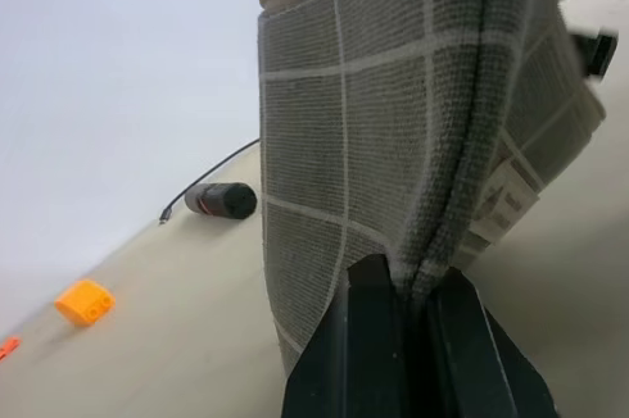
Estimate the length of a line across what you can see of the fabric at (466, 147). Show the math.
True size ≈ 10.6 cm
Edge pixels: (262, 153), (584, 145)
Apparent size = sqrt((584 - 262)^2 + (153 - 145)^2) = 322 px
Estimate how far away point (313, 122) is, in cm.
14.0
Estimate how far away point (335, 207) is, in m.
0.133
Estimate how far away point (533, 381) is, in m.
0.065
